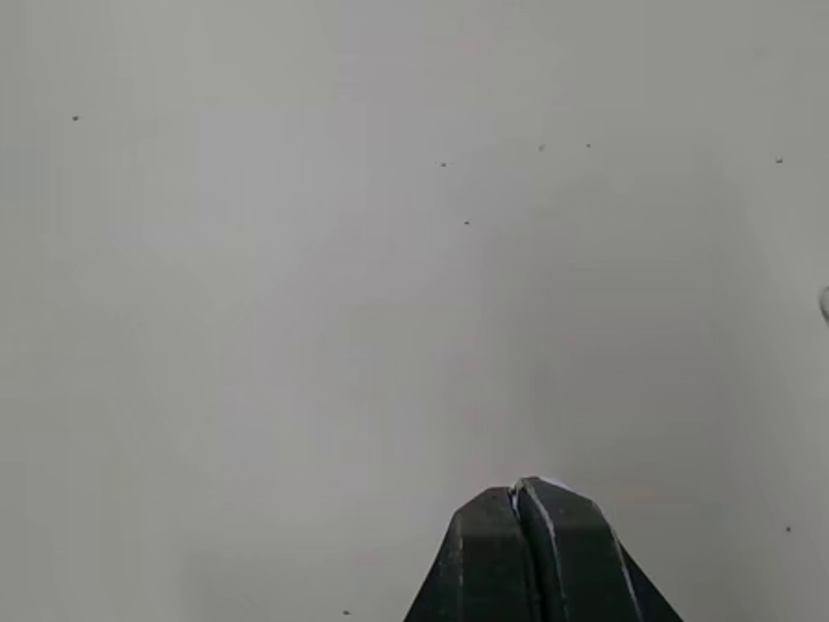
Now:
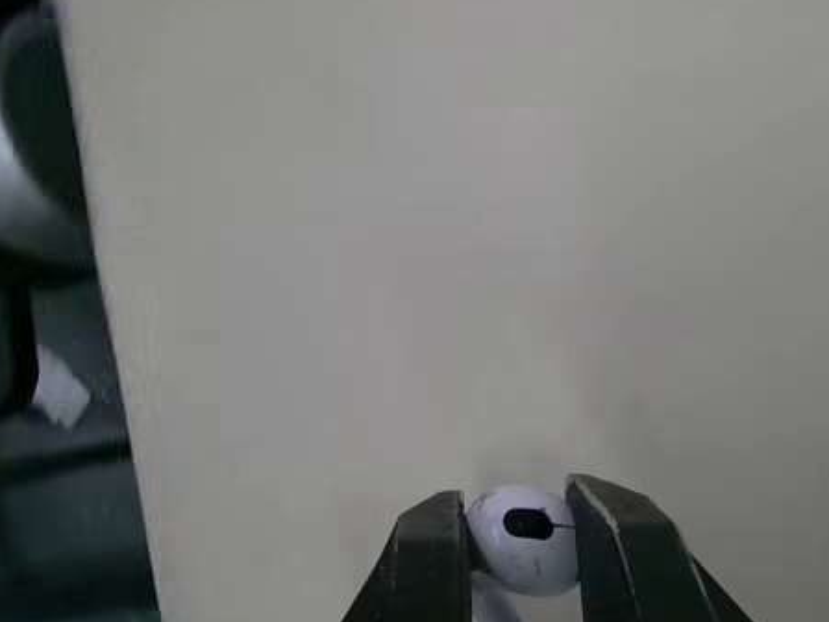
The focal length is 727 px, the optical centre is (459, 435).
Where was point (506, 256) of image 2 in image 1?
[257, 396]
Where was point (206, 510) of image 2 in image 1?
out of view
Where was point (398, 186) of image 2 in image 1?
[130, 349]
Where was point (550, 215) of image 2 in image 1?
[291, 346]
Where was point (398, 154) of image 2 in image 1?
[122, 318]
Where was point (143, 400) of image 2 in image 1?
out of view
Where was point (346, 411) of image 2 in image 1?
[131, 592]
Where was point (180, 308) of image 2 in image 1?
out of view
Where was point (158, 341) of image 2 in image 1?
out of view
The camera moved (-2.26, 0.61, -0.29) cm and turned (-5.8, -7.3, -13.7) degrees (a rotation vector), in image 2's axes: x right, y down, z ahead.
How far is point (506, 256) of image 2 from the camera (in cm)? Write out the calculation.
In image 1: (257, 396)
Lens distortion: small
Corrected for the turn = (257, 396) rotated by (5.8, 7.3, 13.7) degrees = (374, 289)
Disparity in x = 374 − 506 = -132 px
Pixels from centre = 374 − 459 = -85 px
Depth = (focal length × move right − pixels from centre × move ahead) ÷ disparity = (727 × (-2.26) − (-85) × (-0.29)) ÷ (-132) = (-1643.02 − 24.65) ÷ (-132) = -1667.67 ÷ (-132) = 12.6 cm
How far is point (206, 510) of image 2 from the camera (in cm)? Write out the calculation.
In image 1: out of view, so can't triangulate
Depth by eye ≈ 13.9 cm
